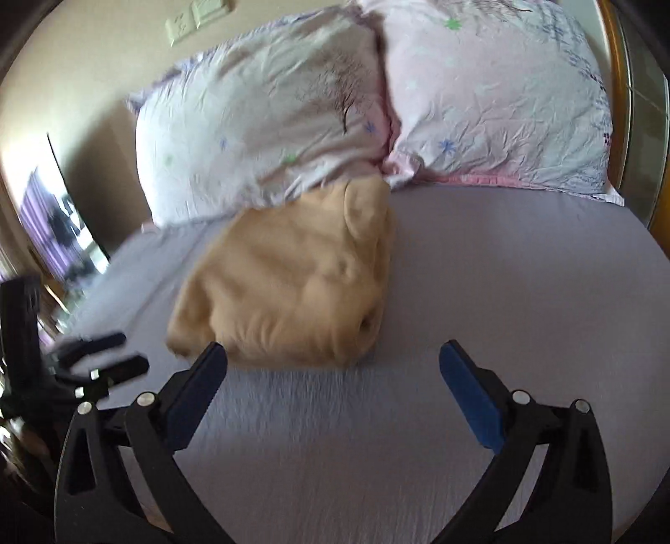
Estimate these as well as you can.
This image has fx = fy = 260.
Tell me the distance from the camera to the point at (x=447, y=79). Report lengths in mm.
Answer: The distance from the camera to the point at (x=447, y=79) is 235mm.
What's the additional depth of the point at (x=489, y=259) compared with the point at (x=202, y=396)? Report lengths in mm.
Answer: The distance from the camera to the point at (x=489, y=259) minus the distance to the point at (x=202, y=396) comes out to 150mm.
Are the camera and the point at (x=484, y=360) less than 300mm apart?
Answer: Yes
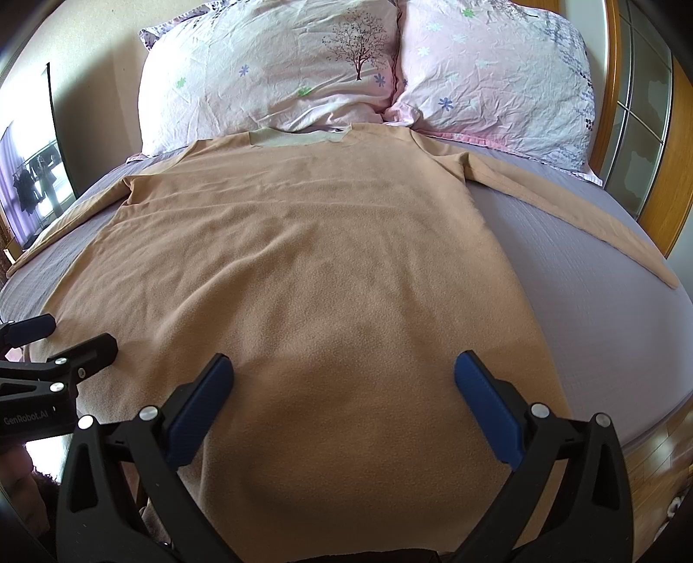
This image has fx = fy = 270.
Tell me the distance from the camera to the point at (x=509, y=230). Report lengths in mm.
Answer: The distance from the camera to the point at (x=509, y=230) is 212mm.
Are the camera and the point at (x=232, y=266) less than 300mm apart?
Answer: Yes
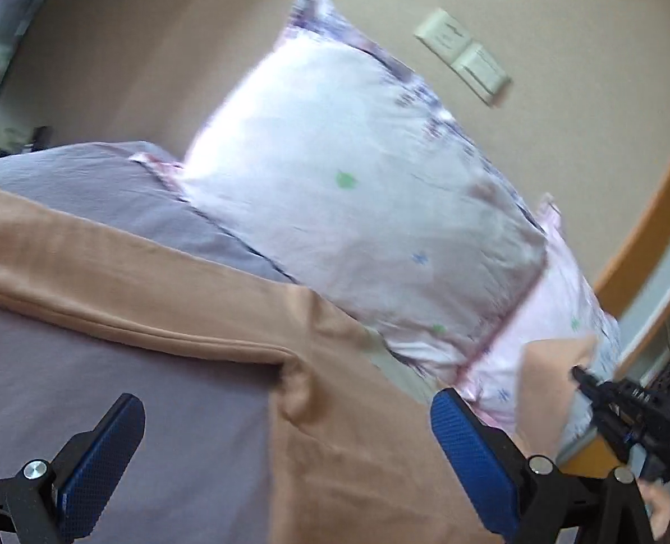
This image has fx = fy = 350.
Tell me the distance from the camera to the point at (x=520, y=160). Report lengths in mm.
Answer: The distance from the camera to the point at (x=520, y=160) is 545mm.
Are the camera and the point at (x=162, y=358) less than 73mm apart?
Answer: No
